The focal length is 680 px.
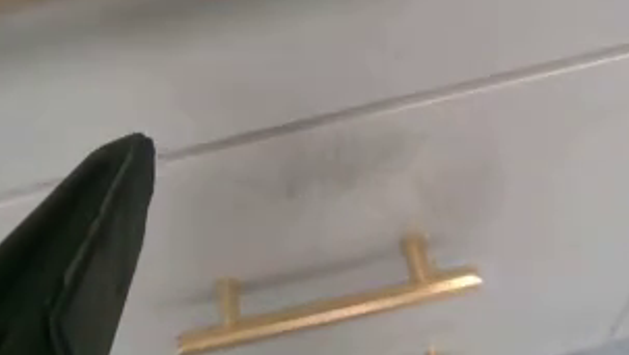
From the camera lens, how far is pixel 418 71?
0.24m

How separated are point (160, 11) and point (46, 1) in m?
0.03

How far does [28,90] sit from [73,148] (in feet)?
0.11

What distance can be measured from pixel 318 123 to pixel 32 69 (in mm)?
101

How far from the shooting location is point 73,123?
0.23 m

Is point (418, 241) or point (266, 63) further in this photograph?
point (418, 241)

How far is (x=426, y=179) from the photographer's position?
0.31 metres

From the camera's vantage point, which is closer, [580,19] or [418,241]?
[580,19]

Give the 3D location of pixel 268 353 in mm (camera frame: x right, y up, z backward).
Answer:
(-30, -119, -465)

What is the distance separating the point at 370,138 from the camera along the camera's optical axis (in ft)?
0.90

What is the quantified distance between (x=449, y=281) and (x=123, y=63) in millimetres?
224

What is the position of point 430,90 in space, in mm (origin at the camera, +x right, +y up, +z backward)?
(45, 33, -255)

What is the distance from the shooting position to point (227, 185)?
0.932 ft

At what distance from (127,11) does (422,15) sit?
0.304ft

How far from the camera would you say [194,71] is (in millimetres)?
225

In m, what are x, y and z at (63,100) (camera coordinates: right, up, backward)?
(-0.081, 0.025, -0.225)

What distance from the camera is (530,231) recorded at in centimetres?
37.7

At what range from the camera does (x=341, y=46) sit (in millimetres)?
228

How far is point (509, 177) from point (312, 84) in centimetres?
12.8

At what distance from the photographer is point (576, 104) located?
280 mm
